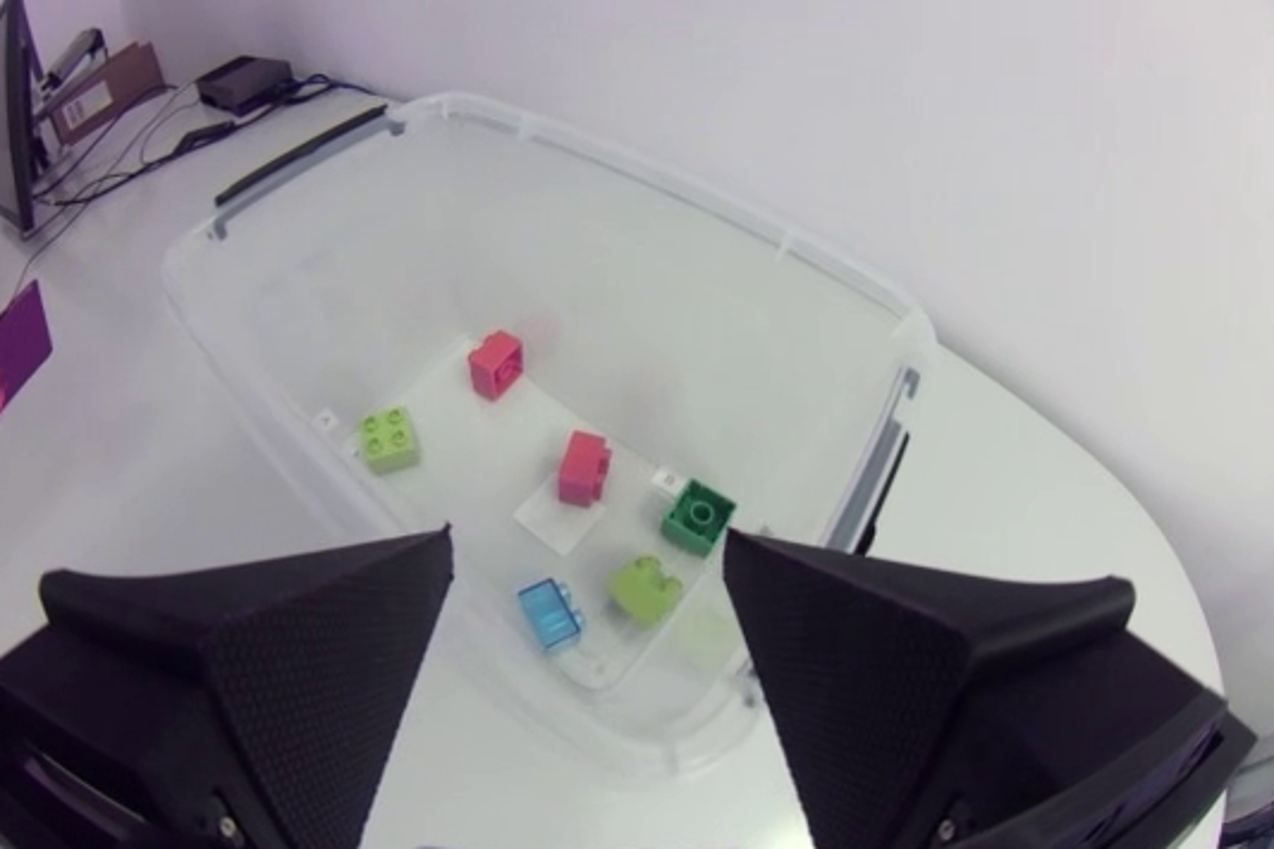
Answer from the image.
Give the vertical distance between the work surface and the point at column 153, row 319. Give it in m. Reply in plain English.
The point at column 153, row 319 is 0.000 m above the work surface.

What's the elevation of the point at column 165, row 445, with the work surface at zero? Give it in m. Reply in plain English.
The point at column 165, row 445 is 0.000 m above the work surface.

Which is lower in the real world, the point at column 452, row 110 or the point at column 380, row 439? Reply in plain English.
Of the point at column 452, row 110 and the point at column 380, row 439, the point at column 380, row 439 is lower.

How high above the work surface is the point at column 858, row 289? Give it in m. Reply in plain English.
Relative to the work surface, the height of the point at column 858, row 289 is 0.172 m.

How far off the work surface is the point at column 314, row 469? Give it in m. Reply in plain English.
Relative to the work surface, the height of the point at column 314, row 469 is 0.176 m.

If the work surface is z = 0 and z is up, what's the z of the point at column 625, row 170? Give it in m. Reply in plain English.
Measured up from the work surface, the point at column 625, row 170 is at 0.171 m.

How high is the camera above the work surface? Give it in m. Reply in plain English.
The camera is 0.295 m above the work surface.

